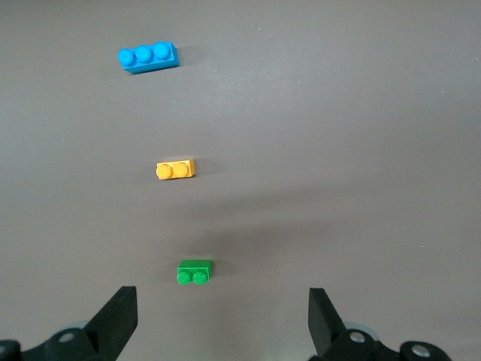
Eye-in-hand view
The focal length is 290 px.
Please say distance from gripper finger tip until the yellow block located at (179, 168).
0.398m
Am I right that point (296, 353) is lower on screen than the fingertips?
yes
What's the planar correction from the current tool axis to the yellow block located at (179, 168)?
0.108m to the left; 0.057m up
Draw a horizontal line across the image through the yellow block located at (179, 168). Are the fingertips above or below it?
below
